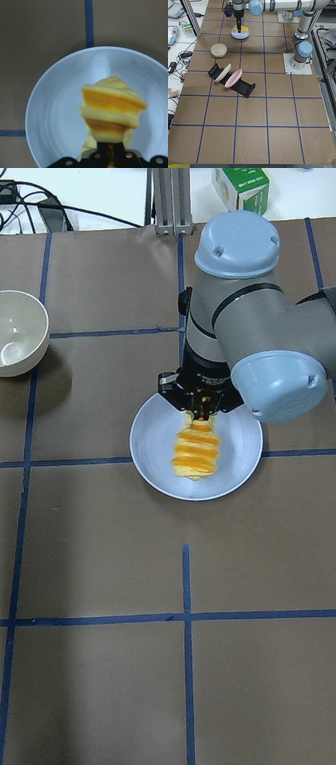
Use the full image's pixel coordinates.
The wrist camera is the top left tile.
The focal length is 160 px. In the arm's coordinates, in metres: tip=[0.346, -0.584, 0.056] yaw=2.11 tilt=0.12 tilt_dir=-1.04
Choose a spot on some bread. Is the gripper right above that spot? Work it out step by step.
Bread: pixel (111, 108)
Spot straight below the gripper: (110, 121)
Offset right in the image ≈ 0.004 m
Offset up in the image ≈ 0.040 m
Image right, in the arm's axes = (cos(yaw), sin(yaw)) = (cos(2.11), sin(2.11)) = (-0.513, 0.858)
Image up, in the arm's axes = (-sin(yaw), cos(yaw)) = (-0.858, -0.513)
Move = offset right × image right + offset up × image up = 0.004 × (-0.513, 0.858) + 0.040 × (-0.858, -0.513) = (-0.036, -0.017) m
Target = tip + move = (0.346, -0.584) + (-0.036, -0.017) = (0.310, -0.601) m
Distance to move = √((-0.036)² + (-0.017)²) = 0.040 m
Lined up (within 0.02 m)? 0.040 ≥ 0.02, so no
